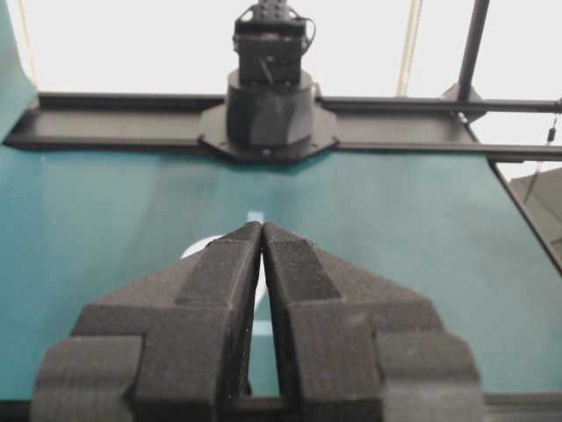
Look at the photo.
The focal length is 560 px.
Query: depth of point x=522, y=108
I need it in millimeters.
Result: about 927 mm
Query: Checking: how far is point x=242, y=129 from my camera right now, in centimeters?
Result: about 75.9 cm
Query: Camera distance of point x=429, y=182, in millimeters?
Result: about 732 mm
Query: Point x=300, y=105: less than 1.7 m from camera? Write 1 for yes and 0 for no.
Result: 1
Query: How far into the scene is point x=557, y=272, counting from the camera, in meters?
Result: about 0.573 m
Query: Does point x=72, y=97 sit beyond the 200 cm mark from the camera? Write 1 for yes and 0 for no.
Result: 0
